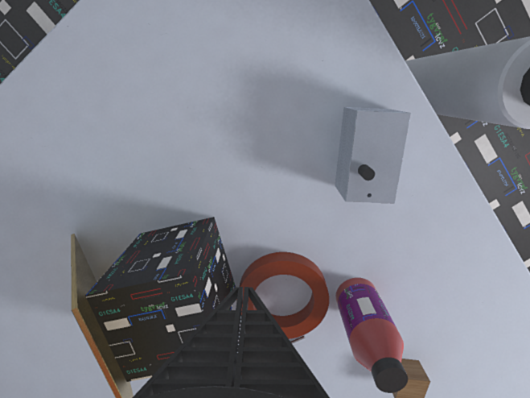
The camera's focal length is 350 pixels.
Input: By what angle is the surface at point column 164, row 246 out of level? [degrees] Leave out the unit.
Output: 90
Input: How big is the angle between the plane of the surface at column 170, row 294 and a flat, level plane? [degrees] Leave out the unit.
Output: 0
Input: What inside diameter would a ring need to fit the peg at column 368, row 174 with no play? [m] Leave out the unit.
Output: 0.01
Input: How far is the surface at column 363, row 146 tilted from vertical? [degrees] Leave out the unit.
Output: 90
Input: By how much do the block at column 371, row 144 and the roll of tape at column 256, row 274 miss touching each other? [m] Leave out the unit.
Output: 0.10
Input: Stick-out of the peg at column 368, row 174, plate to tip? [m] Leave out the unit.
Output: 0.02
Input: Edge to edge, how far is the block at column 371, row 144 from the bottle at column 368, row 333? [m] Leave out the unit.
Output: 0.12
